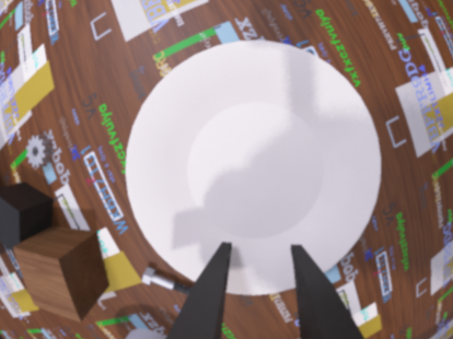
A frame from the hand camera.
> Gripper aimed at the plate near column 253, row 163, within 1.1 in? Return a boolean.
False
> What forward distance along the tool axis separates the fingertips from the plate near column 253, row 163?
It's 1.1 in.
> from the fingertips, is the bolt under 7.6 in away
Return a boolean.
True
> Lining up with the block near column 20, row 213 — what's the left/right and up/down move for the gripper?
6.7 in left and 1.1 in up.
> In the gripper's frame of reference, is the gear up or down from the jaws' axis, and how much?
Target offset 2.4 in up.
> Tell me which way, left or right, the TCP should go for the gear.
Looks like left.
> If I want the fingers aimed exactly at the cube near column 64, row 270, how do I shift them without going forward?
The offset is 4.9 in left and 0.1 in down.
